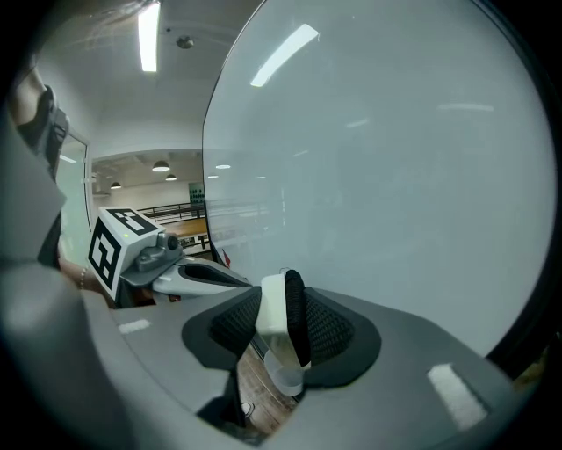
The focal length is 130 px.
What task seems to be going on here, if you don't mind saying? Wiping a whiteboard
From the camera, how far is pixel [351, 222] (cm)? About 10.0 centimetres
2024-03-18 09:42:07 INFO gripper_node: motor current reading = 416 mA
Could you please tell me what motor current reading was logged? The logged motor current reading was 416 mA.
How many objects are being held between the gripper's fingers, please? One object
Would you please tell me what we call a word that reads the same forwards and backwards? A palindrome
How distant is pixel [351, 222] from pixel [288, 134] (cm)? About 12.5 centimetres
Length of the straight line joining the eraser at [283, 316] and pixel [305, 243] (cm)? About 8.1 centimetres
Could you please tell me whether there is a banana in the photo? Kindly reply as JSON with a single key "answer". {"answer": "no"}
